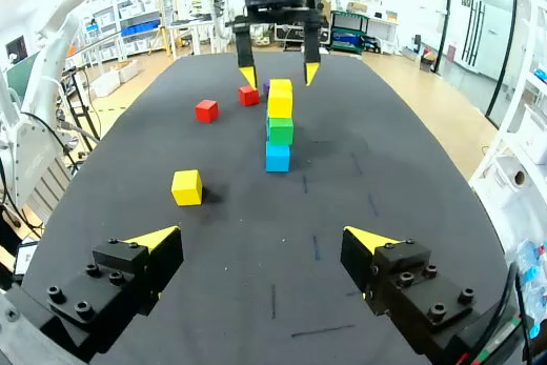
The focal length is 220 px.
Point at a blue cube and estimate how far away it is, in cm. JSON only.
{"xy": [278, 155], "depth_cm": 28.1}
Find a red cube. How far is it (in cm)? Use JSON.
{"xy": [207, 107], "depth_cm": 37.4}
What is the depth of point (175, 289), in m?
0.172
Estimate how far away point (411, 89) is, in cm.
243.5
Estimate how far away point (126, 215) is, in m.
0.234
